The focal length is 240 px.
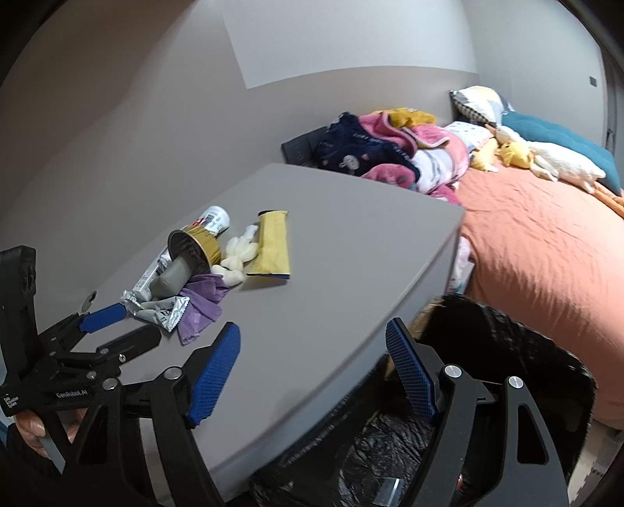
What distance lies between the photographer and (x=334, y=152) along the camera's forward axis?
0.582 m

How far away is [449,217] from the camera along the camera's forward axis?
10.90 inches

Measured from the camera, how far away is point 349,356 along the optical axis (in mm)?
186

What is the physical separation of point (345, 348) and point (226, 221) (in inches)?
11.26

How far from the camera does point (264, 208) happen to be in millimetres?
408

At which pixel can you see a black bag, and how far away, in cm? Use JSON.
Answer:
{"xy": [487, 351], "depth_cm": 25.9}

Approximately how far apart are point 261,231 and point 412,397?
11.07 inches

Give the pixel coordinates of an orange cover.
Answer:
(538,242)

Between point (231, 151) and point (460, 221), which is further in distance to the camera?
point (231, 151)

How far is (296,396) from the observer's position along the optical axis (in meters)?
0.170

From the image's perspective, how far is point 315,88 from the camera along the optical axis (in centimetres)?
56.9

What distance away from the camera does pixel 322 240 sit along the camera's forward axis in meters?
0.303

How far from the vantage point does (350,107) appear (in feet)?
2.247

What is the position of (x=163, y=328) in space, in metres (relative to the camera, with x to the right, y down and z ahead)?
(-0.191, 0.085, 0.256)

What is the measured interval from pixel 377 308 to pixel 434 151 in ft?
2.197

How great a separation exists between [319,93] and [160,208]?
0.545 m

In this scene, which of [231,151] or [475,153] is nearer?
[231,151]

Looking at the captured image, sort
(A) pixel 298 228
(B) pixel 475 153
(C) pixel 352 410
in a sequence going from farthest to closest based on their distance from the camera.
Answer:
(B) pixel 475 153
(A) pixel 298 228
(C) pixel 352 410

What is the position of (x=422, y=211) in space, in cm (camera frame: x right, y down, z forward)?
(14.9, -6.9, 29.8)
